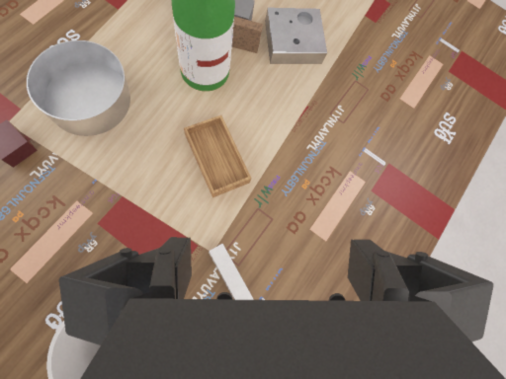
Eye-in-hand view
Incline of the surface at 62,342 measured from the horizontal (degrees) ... 81 deg
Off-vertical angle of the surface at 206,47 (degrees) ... 0 deg
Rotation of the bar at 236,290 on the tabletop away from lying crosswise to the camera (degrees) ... 60 deg
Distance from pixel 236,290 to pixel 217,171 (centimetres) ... 14cm
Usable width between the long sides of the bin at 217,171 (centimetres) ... 4cm
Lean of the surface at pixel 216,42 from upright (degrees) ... 0 deg
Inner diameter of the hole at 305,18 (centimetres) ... 2cm
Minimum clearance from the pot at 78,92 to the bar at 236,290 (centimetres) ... 19cm
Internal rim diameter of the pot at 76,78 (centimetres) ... 10cm
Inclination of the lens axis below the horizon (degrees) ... 72 deg
